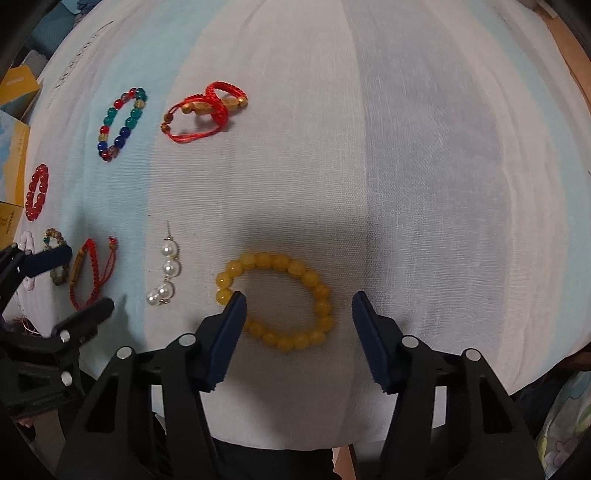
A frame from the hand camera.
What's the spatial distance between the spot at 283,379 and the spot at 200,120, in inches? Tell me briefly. approx 7.3 inches
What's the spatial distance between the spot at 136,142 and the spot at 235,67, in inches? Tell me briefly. approx 3.9 inches
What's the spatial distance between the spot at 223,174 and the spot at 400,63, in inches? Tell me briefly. approx 7.0 inches
